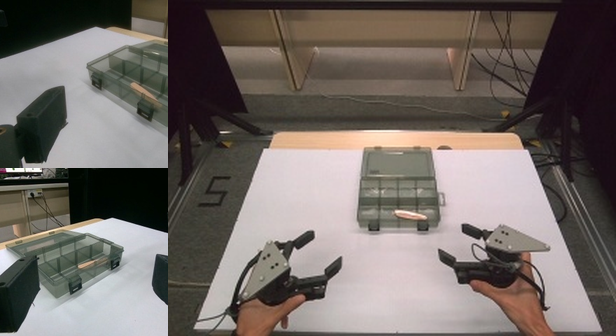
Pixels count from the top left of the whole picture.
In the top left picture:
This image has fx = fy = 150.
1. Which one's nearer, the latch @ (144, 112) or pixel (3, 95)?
The latch @ (144, 112).
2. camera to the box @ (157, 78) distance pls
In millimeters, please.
259 millimetres.
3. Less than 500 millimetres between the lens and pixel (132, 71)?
Yes.
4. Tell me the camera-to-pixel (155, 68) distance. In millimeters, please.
327 millimetres.
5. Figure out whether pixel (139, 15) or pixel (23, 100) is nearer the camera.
Pixel (23, 100).
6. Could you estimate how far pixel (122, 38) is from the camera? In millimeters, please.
508 millimetres.
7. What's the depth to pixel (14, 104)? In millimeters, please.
322 millimetres.
